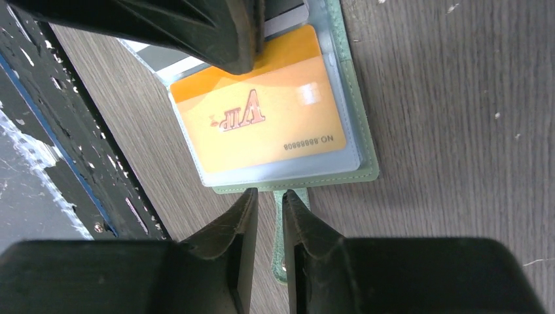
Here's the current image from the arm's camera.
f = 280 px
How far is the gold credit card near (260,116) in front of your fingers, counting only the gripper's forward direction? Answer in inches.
0.8 inches
